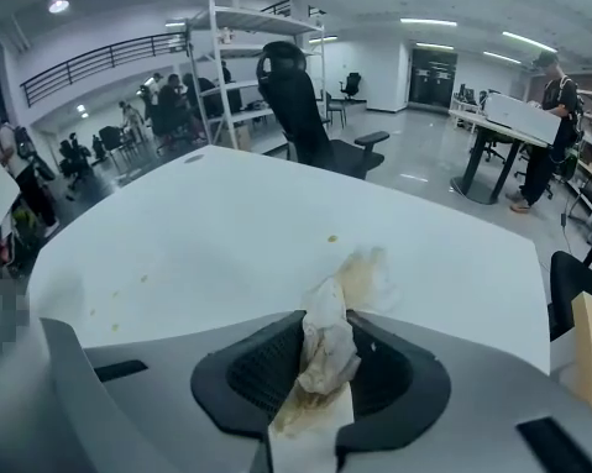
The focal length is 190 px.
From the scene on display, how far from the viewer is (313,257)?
7.08 inches

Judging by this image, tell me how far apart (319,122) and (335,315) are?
87.0 cm

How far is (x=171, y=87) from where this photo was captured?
97.34 inches

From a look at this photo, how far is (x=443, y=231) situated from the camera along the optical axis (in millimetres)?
177

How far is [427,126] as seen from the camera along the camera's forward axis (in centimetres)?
338.8

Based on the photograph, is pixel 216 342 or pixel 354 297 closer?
pixel 354 297

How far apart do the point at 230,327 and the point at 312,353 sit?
7.4 cm

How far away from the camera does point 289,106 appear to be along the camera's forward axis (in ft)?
2.426

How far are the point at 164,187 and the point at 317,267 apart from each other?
381 millimetres

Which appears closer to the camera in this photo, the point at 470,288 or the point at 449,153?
the point at 470,288

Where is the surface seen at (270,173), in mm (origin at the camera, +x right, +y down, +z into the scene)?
(-49, -114, 332)

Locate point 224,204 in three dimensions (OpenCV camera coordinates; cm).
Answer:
(-10.7, -4.7, 27.2)

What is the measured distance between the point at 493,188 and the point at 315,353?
104.00 inches

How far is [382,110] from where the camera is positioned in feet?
15.446

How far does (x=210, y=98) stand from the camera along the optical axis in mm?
2092

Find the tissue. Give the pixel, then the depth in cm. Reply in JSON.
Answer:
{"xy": [324, 346], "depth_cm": 9.4}

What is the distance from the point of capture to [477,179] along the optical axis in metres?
1.558

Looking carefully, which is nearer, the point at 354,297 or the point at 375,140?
the point at 354,297
